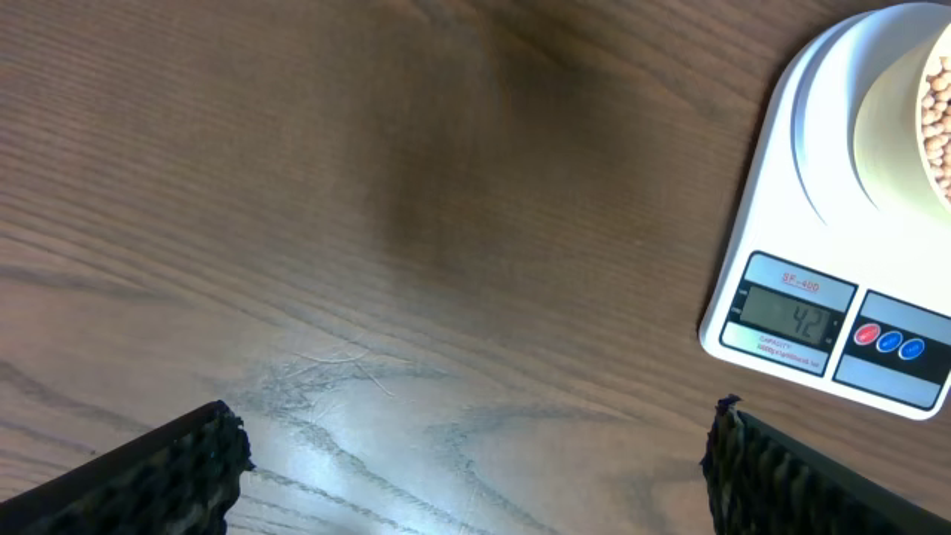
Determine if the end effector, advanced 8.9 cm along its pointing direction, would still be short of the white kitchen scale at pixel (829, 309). Yes
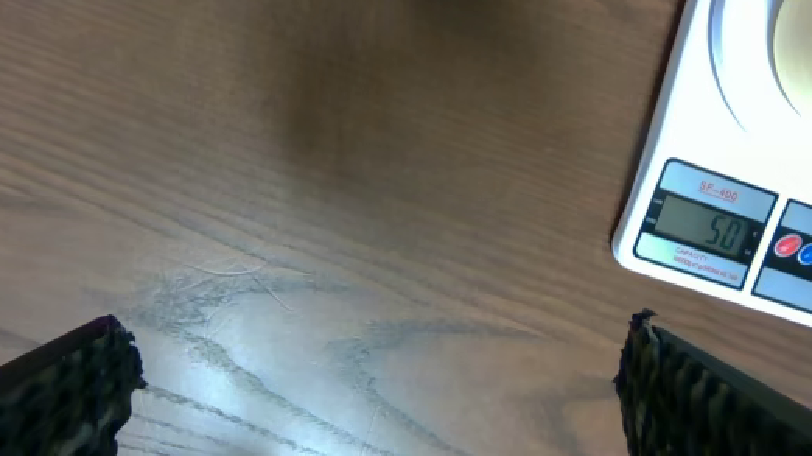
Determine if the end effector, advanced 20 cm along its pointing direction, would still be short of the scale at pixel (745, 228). No
